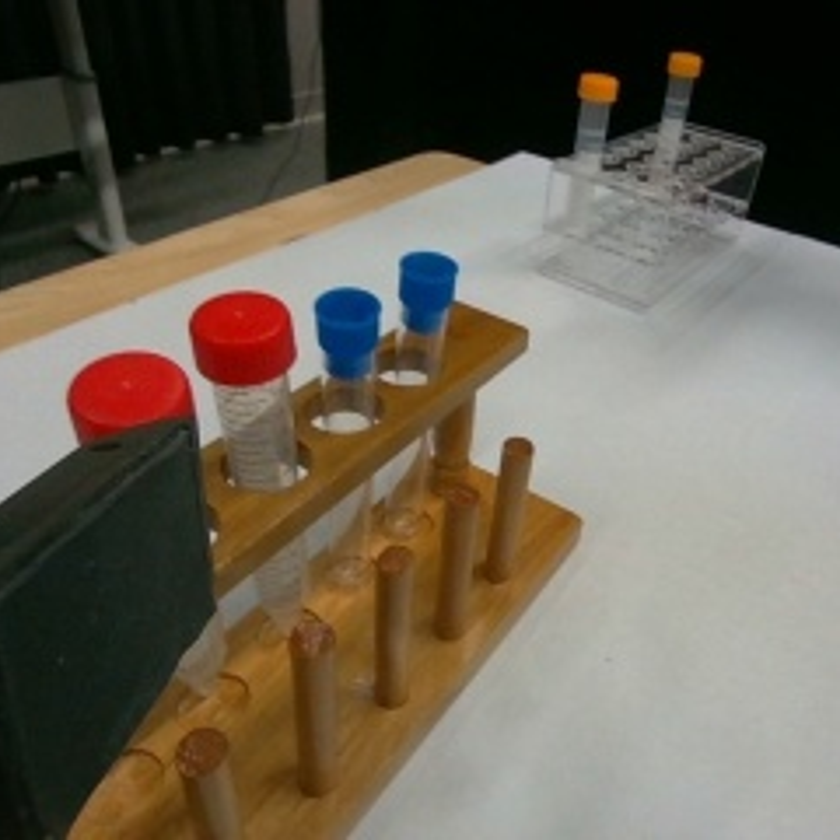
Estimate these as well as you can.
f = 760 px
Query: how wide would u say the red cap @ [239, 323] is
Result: 19 mm
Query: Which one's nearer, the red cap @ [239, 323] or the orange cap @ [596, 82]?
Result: the red cap
